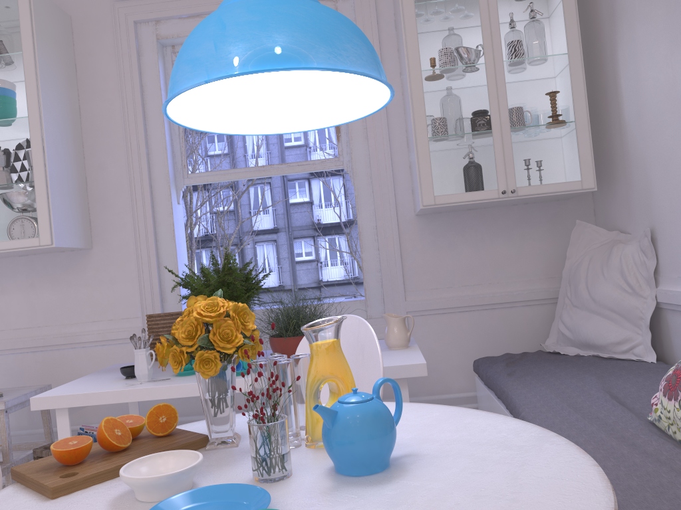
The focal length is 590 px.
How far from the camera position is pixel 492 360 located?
9.28ft

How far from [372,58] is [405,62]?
1.59 meters

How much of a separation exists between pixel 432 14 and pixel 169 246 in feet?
6.03

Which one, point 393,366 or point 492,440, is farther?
point 393,366

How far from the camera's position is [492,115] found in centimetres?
277

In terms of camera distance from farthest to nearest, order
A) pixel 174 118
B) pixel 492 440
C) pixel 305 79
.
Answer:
pixel 305 79
pixel 174 118
pixel 492 440

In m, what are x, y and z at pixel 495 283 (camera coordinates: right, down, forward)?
(0.83, 0.15, 3.15)

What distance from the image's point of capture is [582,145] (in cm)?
275

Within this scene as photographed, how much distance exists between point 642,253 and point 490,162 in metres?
0.77

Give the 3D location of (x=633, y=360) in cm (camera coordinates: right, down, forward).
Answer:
(122, 44, 246)

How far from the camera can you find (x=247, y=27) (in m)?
1.22

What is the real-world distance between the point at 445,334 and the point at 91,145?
7.27 ft

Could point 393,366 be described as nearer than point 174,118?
No

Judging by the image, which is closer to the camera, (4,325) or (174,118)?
(174,118)

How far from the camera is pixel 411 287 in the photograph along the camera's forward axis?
10.4 ft

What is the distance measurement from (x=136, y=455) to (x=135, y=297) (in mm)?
2160

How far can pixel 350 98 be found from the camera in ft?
5.42

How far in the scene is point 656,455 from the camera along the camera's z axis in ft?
4.58

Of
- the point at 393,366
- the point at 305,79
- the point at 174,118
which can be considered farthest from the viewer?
the point at 393,366

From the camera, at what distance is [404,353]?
2.42m

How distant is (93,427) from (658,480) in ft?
8.52

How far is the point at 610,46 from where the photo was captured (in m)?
2.73

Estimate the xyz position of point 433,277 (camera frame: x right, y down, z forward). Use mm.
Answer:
(500, 120, 3176)
